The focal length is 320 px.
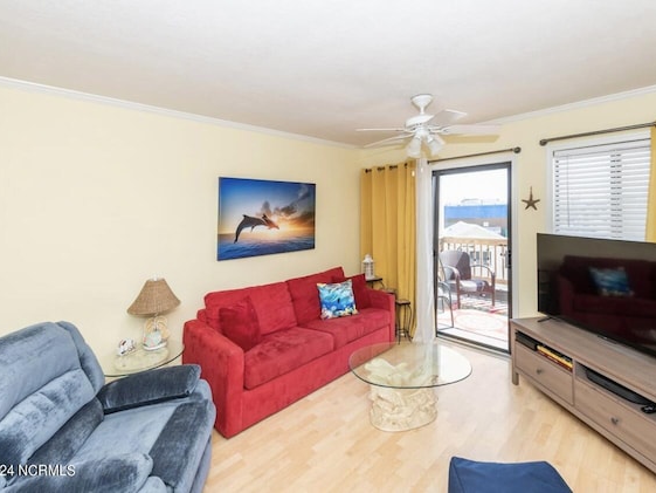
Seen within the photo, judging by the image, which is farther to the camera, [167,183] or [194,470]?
[167,183]

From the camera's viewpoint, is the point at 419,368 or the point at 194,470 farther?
the point at 419,368

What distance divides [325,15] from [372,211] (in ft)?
9.10

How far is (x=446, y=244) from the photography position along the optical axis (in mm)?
3725

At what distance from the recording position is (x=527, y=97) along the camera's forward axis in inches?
97.3

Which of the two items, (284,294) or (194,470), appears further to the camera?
(284,294)

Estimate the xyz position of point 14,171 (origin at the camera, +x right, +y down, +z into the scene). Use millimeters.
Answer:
(-1947, -467, 2129)

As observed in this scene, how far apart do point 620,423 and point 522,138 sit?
234cm

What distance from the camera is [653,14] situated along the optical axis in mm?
1439

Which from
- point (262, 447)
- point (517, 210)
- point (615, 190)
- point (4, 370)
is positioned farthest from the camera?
point (517, 210)

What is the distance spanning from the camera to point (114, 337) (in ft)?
8.34

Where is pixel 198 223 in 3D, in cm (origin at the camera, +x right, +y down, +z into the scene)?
(-115, -21, 296)

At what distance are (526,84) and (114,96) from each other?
2971mm

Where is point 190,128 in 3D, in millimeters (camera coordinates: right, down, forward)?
(-1183, -1022, 2865)

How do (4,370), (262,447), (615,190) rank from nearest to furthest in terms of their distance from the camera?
(4,370), (262,447), (615,190)

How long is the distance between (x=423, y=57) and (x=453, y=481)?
85.1 inches

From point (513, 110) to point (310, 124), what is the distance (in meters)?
1.87

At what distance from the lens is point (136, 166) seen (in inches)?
103

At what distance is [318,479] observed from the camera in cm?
177

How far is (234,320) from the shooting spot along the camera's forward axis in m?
2.44

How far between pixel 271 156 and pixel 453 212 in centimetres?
211

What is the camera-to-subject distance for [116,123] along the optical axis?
2511mm

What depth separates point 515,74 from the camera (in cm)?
206
